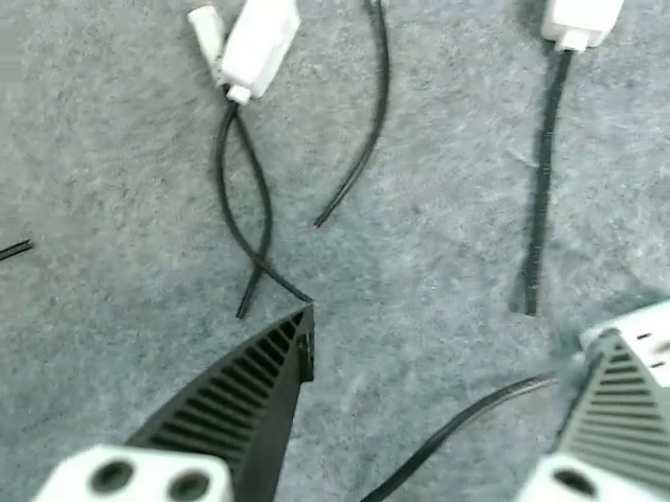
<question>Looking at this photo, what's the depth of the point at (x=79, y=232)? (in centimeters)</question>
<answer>25.6 centimeters</answer>
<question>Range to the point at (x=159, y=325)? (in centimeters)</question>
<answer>24.0 centimeters</answer>
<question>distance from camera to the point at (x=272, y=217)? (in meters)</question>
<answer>0.240 meters</answer>
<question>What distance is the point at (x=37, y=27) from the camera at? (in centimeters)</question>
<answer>28.1 centimeters</answer>
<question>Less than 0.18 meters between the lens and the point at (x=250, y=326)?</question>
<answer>no</answer>
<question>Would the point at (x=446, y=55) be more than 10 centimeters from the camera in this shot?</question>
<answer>yes</answer>
